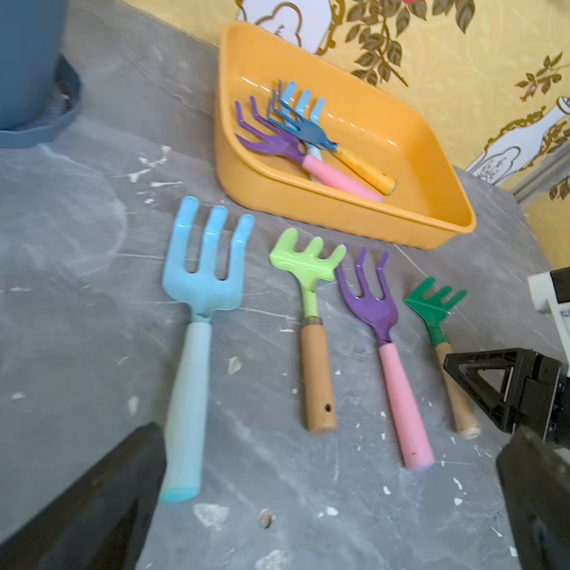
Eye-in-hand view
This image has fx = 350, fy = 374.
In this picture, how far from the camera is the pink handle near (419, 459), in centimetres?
29.4
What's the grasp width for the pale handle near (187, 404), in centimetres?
2.3
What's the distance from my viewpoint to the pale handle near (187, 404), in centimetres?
22.6
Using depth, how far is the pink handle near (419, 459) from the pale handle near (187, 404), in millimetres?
193
